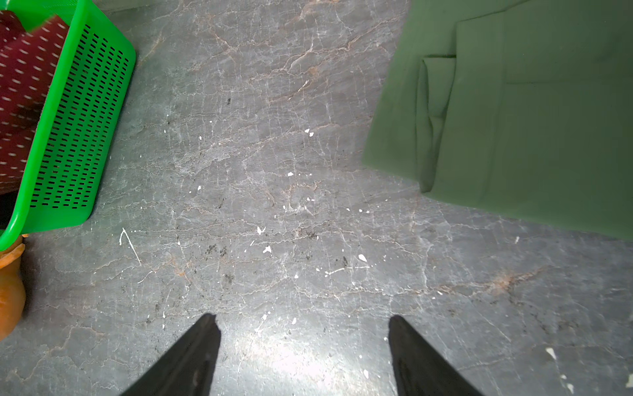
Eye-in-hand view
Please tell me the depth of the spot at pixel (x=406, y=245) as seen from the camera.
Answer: about 0.222 m
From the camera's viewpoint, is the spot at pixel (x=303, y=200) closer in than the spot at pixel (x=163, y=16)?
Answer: yes
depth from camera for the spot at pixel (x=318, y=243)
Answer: about 0.249 m
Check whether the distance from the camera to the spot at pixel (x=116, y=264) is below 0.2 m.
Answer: no
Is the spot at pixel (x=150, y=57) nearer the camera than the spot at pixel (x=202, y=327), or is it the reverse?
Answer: the spot at pixel (x=202, y=327)
